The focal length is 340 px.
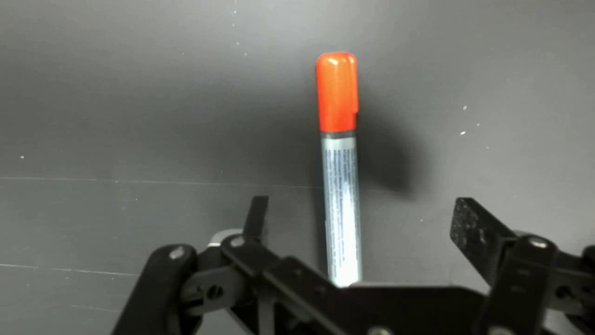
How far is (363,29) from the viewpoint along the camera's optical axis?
0.17m

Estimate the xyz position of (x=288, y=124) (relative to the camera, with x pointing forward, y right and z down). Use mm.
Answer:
(183, -6, -24)

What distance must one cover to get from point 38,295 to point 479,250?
25.4cm

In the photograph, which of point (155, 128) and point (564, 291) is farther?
point (155, 128)

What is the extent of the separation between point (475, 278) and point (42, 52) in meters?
0.27

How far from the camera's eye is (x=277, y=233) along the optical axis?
200mm

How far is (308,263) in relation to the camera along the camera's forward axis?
0.673 ft

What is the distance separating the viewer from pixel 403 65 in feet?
0.57

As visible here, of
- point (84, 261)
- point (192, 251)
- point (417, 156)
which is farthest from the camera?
point (84, 261)

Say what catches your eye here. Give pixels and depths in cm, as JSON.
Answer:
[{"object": "marker", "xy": [341, 186], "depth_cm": 18.0}]

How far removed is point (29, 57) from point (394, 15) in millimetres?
188

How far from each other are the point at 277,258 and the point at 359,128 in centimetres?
10.0

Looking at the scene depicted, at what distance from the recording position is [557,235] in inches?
7.77

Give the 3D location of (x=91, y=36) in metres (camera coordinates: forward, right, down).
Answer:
(0.173, -0.105, -0.067)

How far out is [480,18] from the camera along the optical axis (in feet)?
0.55

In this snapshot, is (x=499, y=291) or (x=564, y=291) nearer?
(x=499, y=291)

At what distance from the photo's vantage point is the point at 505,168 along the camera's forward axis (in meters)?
0.19

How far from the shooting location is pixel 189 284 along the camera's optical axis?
10.1 centimetres
